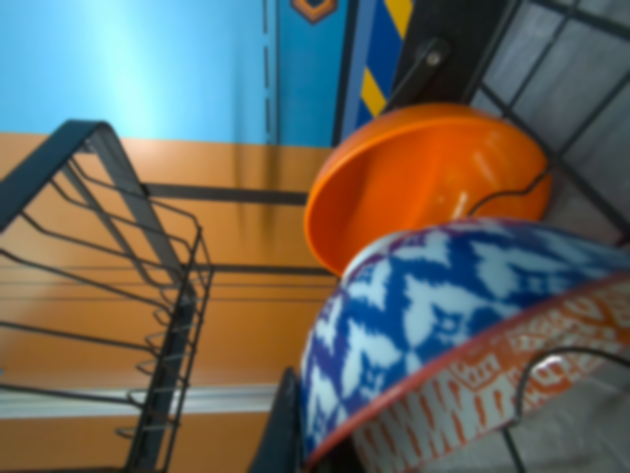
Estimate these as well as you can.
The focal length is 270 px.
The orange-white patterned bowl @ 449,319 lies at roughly 2.0 inches from the camera.
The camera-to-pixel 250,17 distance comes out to 9.4 inches.
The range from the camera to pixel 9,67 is 9.7 inches.
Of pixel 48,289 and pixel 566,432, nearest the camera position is pixel 566,432.
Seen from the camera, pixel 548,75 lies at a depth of 5.1 inches.
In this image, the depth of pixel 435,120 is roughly 3.7 inches.
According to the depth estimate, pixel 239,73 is 10.4 inches from the camera.
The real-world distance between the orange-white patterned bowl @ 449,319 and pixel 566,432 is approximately 5.1 inches.
